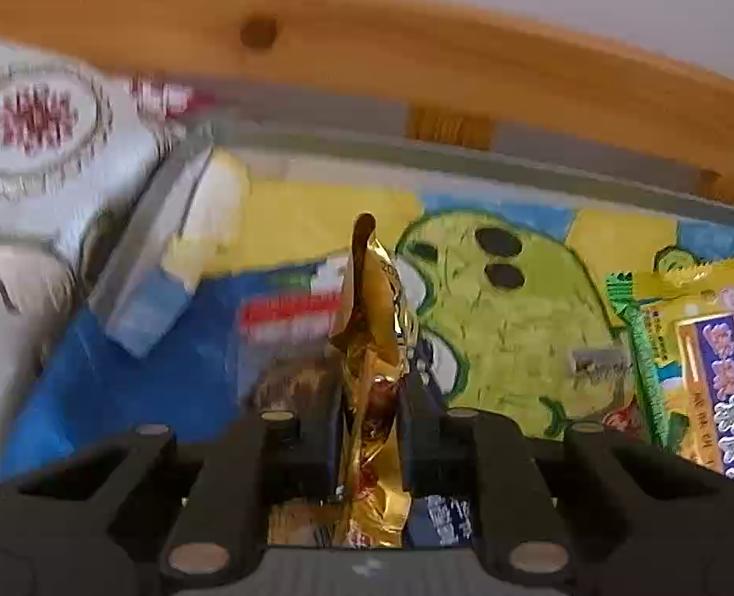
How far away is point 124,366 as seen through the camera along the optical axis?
0.652ft

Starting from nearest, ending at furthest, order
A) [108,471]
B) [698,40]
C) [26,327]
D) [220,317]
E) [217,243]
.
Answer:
[108,471] → [26,327] → [220,317] → [217,243] → [698,40]

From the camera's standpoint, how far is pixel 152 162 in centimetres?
24.7

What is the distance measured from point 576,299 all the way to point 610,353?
3.5 centimetres

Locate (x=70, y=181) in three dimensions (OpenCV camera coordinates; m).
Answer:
(-0.121, -0.045, 0.209)

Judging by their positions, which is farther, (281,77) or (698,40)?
(698,40)

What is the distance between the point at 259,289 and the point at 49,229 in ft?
0.32

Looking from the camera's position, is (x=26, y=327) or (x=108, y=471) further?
(x=26, y=327)

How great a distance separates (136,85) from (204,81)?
0.122ft

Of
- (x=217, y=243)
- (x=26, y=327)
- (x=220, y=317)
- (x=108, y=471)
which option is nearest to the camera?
(x=108, y=471)

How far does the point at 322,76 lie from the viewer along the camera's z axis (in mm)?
282

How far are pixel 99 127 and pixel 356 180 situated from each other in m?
0.14

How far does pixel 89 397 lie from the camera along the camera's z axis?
0.18 meters

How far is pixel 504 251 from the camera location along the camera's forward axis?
0.949 feet

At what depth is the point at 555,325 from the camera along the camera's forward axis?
0.855 feet

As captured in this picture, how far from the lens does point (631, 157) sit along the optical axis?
29.6cm

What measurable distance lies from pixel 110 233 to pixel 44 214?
0.03 meters

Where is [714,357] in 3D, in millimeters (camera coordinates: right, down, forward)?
(111, 21, 160)

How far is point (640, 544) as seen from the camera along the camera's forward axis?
6.0cm

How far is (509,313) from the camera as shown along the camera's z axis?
0.865ft

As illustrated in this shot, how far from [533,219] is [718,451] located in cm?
17.9

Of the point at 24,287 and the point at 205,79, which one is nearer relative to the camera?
the point at 24,287

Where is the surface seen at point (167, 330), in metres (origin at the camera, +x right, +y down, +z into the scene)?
(-0.080, 0.014, 0.222)
